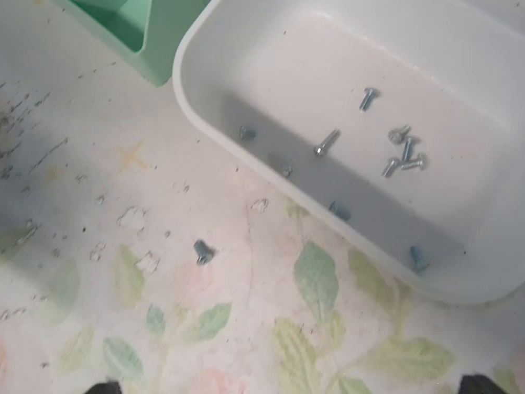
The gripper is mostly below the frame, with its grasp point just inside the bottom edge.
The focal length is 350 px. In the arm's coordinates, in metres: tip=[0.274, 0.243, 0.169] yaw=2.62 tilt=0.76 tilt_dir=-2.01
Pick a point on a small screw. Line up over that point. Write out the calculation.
Small screw: pixel (207, 253)
Where the gripper would land: (295, 336)
Error right in the image ≈ -0.066 m
Error up in the image ≈ 0.054 m
Image right, in the arm's axes = (cos(yaw), sin(yaw)) = (cos(2.62), sin(2.62)) = (-0.867, 0.498)
Image up, in the arm's axes = (-sin(yaw), cos(yaw)) = (-0.498, -0.867)
Move = error right * image right + error up * image up = -0.066 * (-0.867, 0.498) + 0.054 * (-0.498, -0.867) = (0.030, -0.080) m
Goal = tip + move = (0.274, 0.243) + (0.030, -0.080) = (0.304, 0.163) m
Length of the move = sqrt(0.030^2 + (-0.080)^2) = 0.085 m
Lined up before the move (within 0.02 m)? 0.085 >= 0.02, so no
